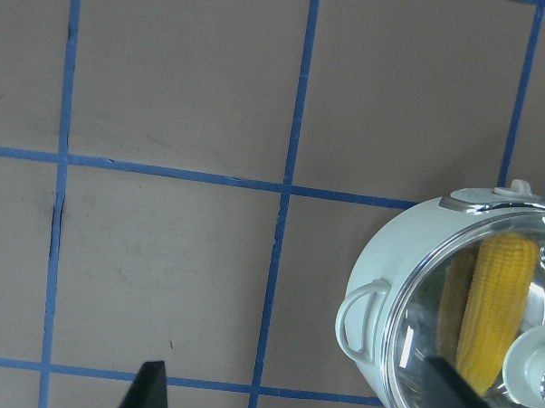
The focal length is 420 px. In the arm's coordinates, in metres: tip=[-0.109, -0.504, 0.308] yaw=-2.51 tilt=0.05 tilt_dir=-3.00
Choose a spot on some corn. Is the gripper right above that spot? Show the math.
Corn: pixel (507, 255)
Going straight down, the gripper lands at: (256, 234)
Error right in the image ~ 0.229 m
Error up in the image ~ -0.009 m
Image right, in the arm's axes = (cos(yaw), sin(yaw)) = (cos(-2.51), sin(-2.51)) = (-0.807, -0.590)
Image up, in the arm's axes = (-sin(yaw), cos(yaw)) = (0.590, -0.807)
Move = error right * image right + error up * image up = 0.229 * (-0.807, -0.590) + (-0.009) * (0.590, -0.807) = (-0.190, -0.128) m
New position = tip + move = (-0.109, -0.504) + (-0.190, -0.128) = (-0.299, -0.632) m
Length of the move = sqrt((-0.190)**2 + (-0.128)**2) = 0.229 m
Lined up (within 0.02 m)? 0.229 >= 0.02, so no
